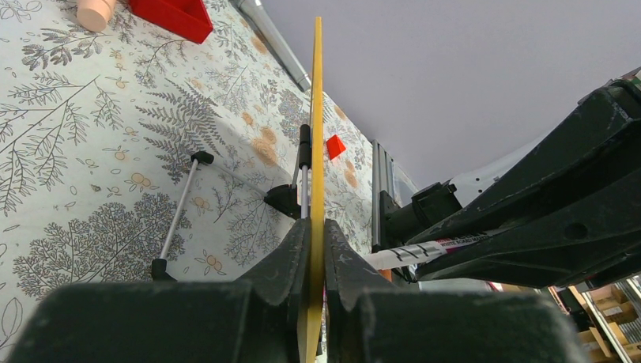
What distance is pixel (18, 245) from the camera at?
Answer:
Approx. 20.4 centimetres
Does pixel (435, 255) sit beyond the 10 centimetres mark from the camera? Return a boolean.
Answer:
True
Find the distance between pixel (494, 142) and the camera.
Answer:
Approx. 86.6 centimetres
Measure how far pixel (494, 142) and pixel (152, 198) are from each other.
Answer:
Approx. 83.1 centimetres
